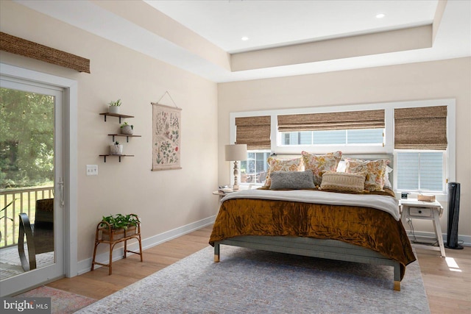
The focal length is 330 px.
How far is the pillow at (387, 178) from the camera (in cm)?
469.5
